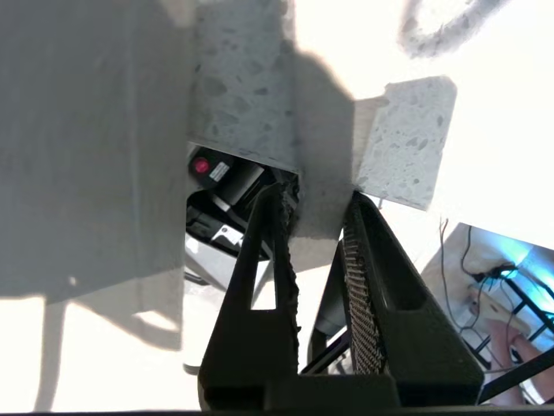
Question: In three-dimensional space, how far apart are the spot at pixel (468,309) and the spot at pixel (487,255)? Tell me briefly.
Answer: 0.4 m

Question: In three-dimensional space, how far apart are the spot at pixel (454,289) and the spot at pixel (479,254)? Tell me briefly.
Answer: 0.2 m

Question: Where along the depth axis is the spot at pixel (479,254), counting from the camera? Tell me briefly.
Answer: Roughly 1.9 m.

